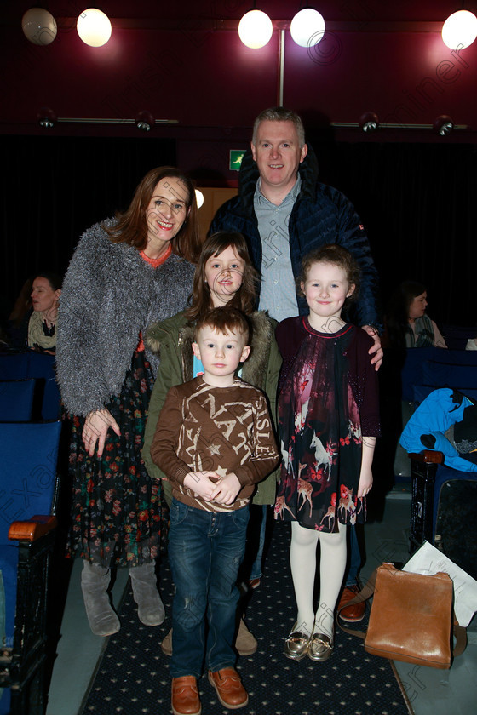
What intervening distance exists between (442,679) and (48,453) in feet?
4.82

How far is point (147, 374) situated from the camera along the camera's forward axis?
77.9 inches

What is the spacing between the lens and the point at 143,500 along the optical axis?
6.45 feet

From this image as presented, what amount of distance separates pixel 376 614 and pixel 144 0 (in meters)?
7.03

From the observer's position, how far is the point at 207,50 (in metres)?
6.75

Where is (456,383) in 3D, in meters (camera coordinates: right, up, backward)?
(1.09, -0.13, -2.85)

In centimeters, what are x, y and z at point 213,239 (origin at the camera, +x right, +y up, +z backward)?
(-8, 38, -183)

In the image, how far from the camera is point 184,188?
195 cm

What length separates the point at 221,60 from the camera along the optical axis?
6758mm

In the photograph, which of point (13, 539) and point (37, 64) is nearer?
point (13, 539)

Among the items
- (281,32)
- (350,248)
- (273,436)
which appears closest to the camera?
(273,436)

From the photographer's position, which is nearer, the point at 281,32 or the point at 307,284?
the point at 307,284

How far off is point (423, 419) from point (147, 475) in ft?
3.84

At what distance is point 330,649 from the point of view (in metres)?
1.92

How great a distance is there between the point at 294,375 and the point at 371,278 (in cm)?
56

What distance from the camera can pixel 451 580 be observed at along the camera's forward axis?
75.1 inches

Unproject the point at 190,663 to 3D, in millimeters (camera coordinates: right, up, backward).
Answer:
(-141, -896, -1679)

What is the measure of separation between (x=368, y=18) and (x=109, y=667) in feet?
23.3

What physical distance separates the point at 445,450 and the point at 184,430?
49.6 inches

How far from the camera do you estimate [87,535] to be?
1941mm

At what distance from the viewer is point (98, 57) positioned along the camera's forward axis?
680 cm

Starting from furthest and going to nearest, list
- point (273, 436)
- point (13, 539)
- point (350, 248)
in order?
point (350, 248)
point (273, 436)
point (13, 539)

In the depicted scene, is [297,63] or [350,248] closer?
[350,248]
